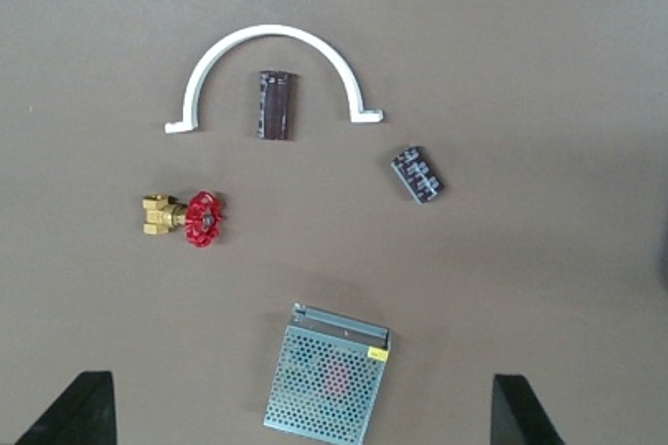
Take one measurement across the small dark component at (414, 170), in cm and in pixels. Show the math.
Physical size ≈ 5.1 cm
Opposite edges: (402, 151), (433, 198)
Size in pixels = √((433 − 402)² + (198 − 151)²) = 56 px
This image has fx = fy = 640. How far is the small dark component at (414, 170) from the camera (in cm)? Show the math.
Depth = focal length × physical size / size in pixels = 640 × 5.1 / 56 = 58.3 cm
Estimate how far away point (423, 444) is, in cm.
65.3
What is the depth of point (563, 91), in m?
0.582
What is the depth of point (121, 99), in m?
0.611
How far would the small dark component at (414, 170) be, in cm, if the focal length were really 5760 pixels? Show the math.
Depth = focal length × physical size / size in pixels = 5760 × 5.1 / 56 = 524.6 cm
